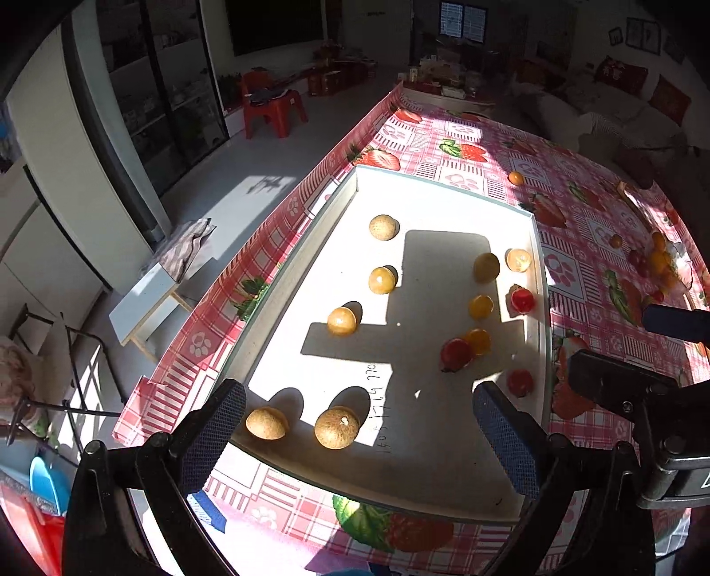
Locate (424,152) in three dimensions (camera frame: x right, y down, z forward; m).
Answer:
(0.104, -0.237, 0.377)

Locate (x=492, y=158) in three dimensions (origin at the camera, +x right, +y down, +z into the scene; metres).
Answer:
(0.232, -0.249, 0.383)

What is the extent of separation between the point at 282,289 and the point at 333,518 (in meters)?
0.169

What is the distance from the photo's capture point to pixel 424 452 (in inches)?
6.11

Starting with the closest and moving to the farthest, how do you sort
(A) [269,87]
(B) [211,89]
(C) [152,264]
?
(C) [152,264] < (B) [211,89] < (A) [269,87]

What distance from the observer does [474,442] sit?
156mm

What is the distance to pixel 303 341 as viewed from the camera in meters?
0.199

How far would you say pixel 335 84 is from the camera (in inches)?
93.08

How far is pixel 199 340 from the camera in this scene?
168mm

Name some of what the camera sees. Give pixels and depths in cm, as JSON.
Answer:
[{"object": "shallow white rectangular tray", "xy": [534, 248], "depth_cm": 22.5}]

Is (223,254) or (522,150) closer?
(522,150)

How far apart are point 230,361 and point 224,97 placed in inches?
85.98

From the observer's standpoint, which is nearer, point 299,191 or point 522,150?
point 299,191

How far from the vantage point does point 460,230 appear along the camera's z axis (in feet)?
0.876

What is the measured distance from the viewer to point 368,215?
278 millimetres

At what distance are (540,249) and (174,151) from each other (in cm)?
190.9

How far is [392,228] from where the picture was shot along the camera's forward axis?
24.7cm

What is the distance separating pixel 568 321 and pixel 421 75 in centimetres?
199.1
